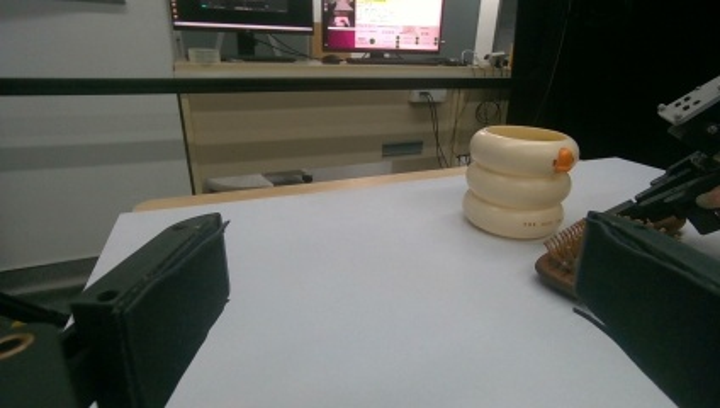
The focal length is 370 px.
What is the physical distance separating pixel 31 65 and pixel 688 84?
6.773 ft

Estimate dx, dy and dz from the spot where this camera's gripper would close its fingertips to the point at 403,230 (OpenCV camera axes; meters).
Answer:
(0.035, 0.020, 0.272)

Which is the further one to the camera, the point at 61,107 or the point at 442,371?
the point at 61,107

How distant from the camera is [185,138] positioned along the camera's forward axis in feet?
4.39

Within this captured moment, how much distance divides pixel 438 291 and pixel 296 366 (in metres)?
0.12

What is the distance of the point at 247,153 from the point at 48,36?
0.68 meters

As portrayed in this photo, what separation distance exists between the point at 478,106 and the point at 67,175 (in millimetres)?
1688

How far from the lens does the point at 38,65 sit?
1.10 metres

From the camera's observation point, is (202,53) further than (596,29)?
No

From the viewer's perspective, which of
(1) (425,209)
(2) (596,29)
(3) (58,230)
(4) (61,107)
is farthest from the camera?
(2) (596,29)

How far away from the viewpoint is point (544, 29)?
4.581 feet

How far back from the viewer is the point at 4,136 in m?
1.13

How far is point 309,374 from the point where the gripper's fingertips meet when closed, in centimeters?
13.6

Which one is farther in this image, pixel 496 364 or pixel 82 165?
pixel 82 165

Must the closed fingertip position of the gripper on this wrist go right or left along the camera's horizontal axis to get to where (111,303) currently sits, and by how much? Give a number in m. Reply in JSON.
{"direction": "left", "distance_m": 0.047}

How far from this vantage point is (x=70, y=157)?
1.21 metres

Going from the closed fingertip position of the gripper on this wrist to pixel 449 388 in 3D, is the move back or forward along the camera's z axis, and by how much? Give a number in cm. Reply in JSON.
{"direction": "forward", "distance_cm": 8.9}

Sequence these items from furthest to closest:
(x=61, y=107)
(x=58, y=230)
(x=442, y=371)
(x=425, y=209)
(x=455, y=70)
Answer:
(x=455, y=70) → (x=58, y=230) → (x=61, y=107) → (x=425, y=209) → (x=442, y=371)

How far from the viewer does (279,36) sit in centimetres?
183.1

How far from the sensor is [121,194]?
1306 millimetres

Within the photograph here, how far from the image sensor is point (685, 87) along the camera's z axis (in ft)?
3.96

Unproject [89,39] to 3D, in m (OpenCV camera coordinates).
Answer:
(-0.841, -0.508, 1.131)

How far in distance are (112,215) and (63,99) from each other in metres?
0.41

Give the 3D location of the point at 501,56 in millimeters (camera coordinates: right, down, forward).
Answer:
(665, -693, 1729)

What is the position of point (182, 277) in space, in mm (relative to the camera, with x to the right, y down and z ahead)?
(-34, 14, 69)

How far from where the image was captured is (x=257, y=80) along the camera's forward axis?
1.08 metres

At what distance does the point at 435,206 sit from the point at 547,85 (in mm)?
1254
